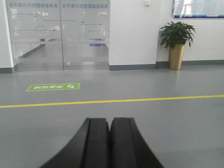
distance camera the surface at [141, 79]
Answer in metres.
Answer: 3.321 metres
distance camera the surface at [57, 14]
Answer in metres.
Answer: 3.389 metres
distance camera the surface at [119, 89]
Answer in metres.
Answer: 2.830 metres
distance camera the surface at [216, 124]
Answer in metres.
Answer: 1.970 metres
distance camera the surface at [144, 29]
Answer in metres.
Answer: 3.670 metres
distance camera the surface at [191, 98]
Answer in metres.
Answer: 2.582 metres
